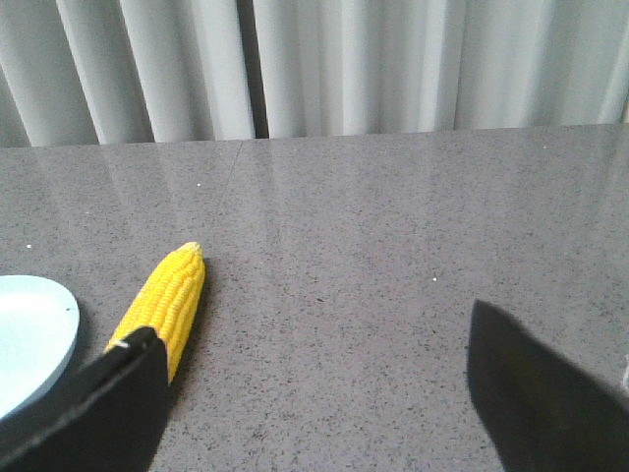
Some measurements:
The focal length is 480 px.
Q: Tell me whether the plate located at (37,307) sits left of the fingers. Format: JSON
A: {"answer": true}
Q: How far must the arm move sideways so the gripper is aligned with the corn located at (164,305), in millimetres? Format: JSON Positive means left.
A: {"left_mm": 116}
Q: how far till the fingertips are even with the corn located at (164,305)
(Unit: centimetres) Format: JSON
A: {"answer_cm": 22.6}
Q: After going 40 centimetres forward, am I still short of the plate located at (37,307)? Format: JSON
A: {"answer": false}
